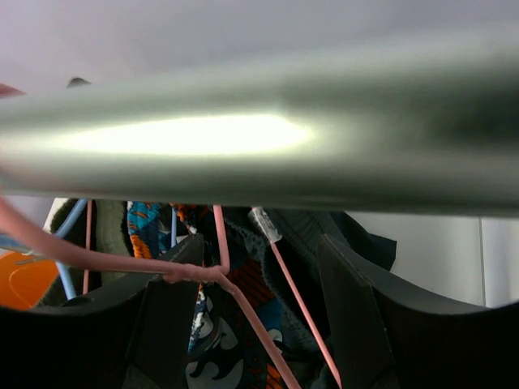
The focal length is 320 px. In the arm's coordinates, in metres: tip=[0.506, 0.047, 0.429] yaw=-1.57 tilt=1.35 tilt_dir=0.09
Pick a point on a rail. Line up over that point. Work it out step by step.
Rail: pixel (242, 138)
Where the gripper would land: (308, 281)
Gap right in the image ≈ 0.033 m (measured parallel to the ground, though from here the point appears left of the landing spot)
Gap up in the image ≈ -0.015 m (measured parallel to the ground, though from here the point appears above the landing spot)
Image right, in the arm's axes = (cos(yaw), sin(yaw)) = (cos(-1.57), sin(-1.57)) = (0.001, -1.000)
Image up, in the arm's axes = (-sin(yaw), cos(yaw)) = (1.000, 0.001)
Move = gap right · image right + gap up · image up = 0.033 · (0.001, -1.000) + (-0.015) · (1.000, 0.001) = (-0.015, -0.033) m
Goal = tip + move = (0.506, 0.047) + (-0.015, -0.033) = (0.491, 0.014) m
Length of the move = √((-0.015)² + (-0.033)²) = 0.036 m
Lined up already (within 0.02 m)? 0.036 ≥ 0.02, so no
